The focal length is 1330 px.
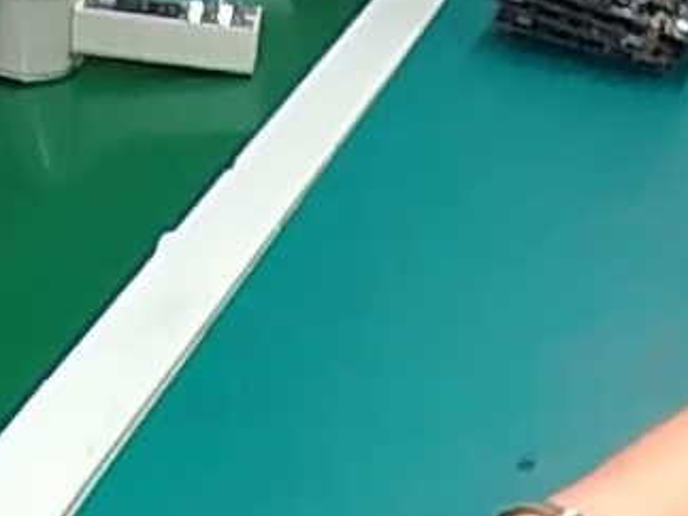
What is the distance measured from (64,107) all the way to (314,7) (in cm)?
28.0

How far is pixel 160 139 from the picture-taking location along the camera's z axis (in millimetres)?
722

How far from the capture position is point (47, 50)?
2.312 ft

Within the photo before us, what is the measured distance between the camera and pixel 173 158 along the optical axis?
72.4 cm

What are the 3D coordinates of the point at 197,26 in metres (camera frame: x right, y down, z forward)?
(-0.078, -0.123, 0.700)

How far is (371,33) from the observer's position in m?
0.750

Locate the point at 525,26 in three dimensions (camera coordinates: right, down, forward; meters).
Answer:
(0.098, -0.126, 0.718)

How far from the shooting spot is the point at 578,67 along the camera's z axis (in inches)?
27.83

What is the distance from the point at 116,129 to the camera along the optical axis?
0.715 metres

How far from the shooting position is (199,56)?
27.86 inches

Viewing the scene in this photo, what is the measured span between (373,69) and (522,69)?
83mm

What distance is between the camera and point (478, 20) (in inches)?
28.93

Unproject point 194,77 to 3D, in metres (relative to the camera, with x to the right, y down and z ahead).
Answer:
(-0.081, -0.097, 0.714)

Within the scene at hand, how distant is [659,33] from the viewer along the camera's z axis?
0.689 metres
